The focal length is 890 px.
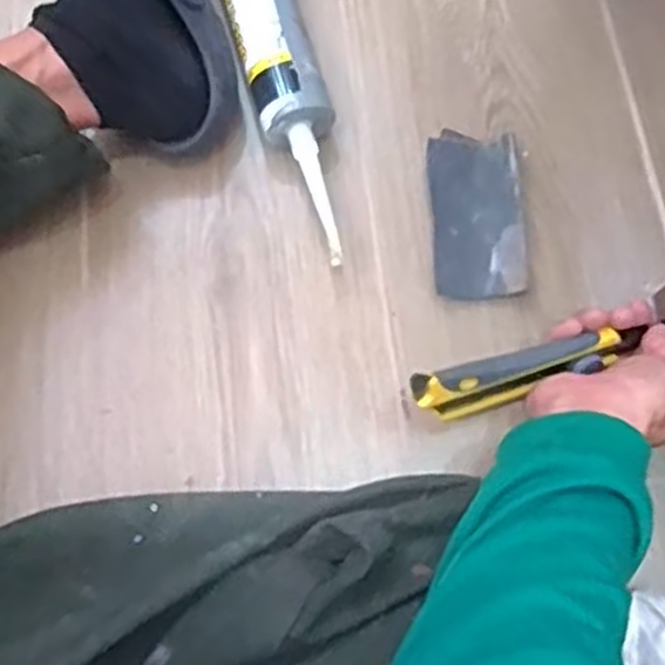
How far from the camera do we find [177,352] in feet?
1.97

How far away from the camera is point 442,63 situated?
2.133 feet

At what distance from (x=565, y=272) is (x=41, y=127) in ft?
1.16

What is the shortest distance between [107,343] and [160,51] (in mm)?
199

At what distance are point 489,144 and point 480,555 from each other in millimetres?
322

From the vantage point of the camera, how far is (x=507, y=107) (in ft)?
2.11

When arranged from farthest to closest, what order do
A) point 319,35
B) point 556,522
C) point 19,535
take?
point 319,35, point 19,535, point 556,522

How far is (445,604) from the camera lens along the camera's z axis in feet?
1.25

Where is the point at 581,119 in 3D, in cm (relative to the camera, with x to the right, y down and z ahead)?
(18.3, -15.7, 64.2)

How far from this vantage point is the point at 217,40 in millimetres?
601

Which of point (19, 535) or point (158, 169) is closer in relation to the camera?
point (19, 535)

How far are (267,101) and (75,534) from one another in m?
0.30

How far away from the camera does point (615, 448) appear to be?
453mm

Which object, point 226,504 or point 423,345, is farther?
point 423,345

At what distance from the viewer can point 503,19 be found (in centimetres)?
65.9

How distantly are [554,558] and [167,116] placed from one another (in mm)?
360

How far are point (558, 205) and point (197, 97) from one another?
26.3cm

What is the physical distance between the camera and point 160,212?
62.5 cm

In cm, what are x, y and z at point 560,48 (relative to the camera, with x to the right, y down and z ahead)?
(17.3, -21.5, 65.3)

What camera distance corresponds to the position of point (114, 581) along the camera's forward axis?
52.0cm

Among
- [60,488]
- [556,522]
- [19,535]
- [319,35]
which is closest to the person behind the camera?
[556,522]

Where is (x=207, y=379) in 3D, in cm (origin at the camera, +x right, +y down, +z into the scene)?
(-8.3, 2.9, 59.6)
